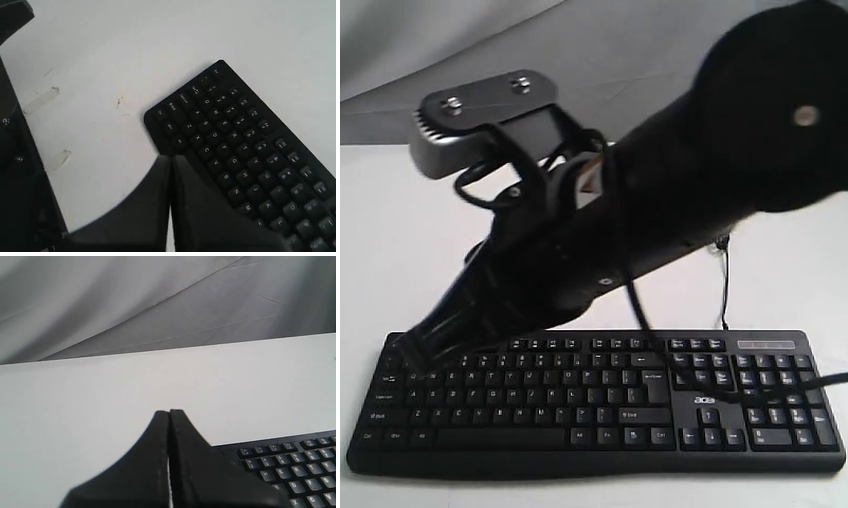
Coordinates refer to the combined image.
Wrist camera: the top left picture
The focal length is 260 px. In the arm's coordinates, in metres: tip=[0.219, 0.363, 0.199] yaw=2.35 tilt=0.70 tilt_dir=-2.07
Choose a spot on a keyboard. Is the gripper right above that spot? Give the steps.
Keyboard: at (246, 146)
Spot straight below the gripper: (206, 195)
Gap right in the image ≈ 0.051 m
Gap up in the image ≈ 0.055 m
Image right, in the arm's axes = (cos(yaw), sin(yaw)) = (cos(2.35), sin(2.35)) = (-0.703, 0.711)
Image up, in the arm's axes = (-sin(yaw), cos(yaw)) = (-0.711, -0.703)
Move = gap right × image right + gap up × image up = 0.051 × (-0.703, 0.711) + 0.055 × (-0.711, -0.703) = (-0.075, -0.002) m
New position = tip + move = (0.219, 0.363) + (-0.075, -0.002) = (0.144, 0.361) m
Length of the move = √((-0.075)² + (-0.002)²) = 0.075 m
Lined up (within 0.02 m)? 0.075 ≥ 0.02, so no
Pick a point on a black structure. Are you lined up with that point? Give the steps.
Black structure: at (21, 173)
Spot straight below the gripper: (206, 195)
Gap right in the image ≈ -0.260 m
Gap up in the image ≈ 0.029 m
Image right, in the arm's axes = (cos(yaw), sin(yaw)) = (cos(2.35), sin(2.35)) = (-0.703, 0.711)
Image up, in the arm's axes = (-sin(yaw), cos(yaw)) = (-0.711, -0.703)
Move = gap right × image right + gap up × image up = -0.260 × (-0.703, 0.711) + 0.029 × (-0.711, -0.703) = (0.162, -0.205) m
New position = tip + move = (0.219, 0.363) + (0.162, -0.205) = (0.381, 0.158) m
Length of the move = √(0.162² + (-0.205)²) = 0.261 m
Lined up (within 0.02 m)? 0.261 ≥ 0.02, so no
